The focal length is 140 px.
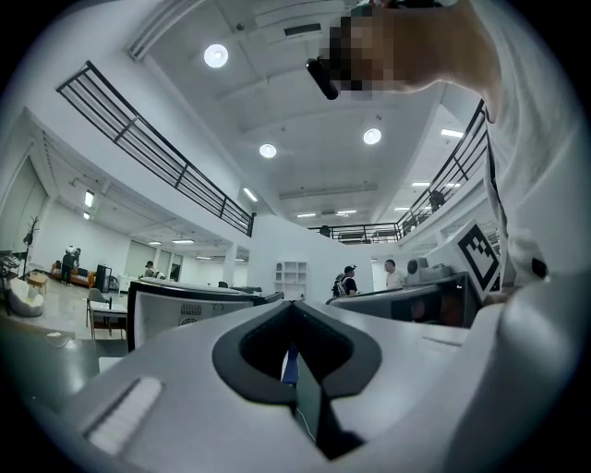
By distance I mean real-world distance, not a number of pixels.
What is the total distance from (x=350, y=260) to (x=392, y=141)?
463.0 centimetres

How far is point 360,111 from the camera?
10.626ft

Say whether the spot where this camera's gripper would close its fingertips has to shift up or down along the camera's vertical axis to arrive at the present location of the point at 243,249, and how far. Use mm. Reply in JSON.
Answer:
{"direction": "down", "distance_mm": 565}

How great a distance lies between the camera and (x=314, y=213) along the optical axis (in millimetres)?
8956

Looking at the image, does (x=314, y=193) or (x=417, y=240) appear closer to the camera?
(x=417, y=240)

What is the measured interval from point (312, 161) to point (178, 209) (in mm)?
5110

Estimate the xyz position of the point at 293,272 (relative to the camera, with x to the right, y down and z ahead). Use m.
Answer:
(0.076, 1.213, 4.227)

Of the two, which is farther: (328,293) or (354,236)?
(354,236)

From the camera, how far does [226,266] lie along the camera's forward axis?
393.6 cm

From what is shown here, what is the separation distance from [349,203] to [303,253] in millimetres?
5311

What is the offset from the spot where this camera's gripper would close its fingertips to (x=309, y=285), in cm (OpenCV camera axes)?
(56.4, 150.7, 389.6)

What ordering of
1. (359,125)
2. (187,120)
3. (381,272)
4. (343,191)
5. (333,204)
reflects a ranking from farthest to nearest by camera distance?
(333,204) > (343,191) > (381,272) > (359,125) > (187,120)

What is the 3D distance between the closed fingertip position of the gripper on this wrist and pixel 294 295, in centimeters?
428.5

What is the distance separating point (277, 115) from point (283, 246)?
14.371ft

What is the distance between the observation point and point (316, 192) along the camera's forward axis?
23.848ft

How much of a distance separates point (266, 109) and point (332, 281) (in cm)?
574.5

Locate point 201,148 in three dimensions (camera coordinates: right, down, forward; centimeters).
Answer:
(-247.3, -236.6, 313.6)

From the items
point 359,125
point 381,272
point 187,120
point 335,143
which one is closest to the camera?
point 187,120

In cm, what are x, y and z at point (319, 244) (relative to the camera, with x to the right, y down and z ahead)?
(91.0, 36.2, 440.8)

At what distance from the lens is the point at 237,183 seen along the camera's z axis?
4.94m

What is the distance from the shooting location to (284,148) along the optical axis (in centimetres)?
490.4

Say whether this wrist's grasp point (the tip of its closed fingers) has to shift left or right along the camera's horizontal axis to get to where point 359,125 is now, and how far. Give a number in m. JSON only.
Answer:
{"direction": "right", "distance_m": 2.310}

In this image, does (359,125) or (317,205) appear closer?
(359,125)

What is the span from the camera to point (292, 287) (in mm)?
4078

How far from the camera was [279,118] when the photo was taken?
3.82 metres

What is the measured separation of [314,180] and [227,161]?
4012 millimetres

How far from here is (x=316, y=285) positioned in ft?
12.99
